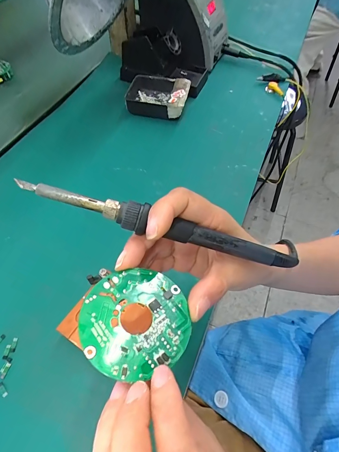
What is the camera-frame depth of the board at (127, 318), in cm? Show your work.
Opposite edges: (135, 268), (135, 382)
Real size across the line of sight ≈ 6.9 cm
Size in the image = 382 - 268 = 114 px
Focal length ≈ 270 px
Depth = focal length · real size / size in the image = 270 · 6.9 / 114 = 16.3 cm
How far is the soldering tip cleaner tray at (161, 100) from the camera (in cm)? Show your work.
Opposite edges: (125, 95), (186, 99)
Real size across the line of sight ≈ 10.2 cm
Size in the image = √((186 - 125)² + (99 - 95)²) = 61 px
Depth = focal length · real size / size in the image = 270 · 10.2 / 61 = 45.1 cm
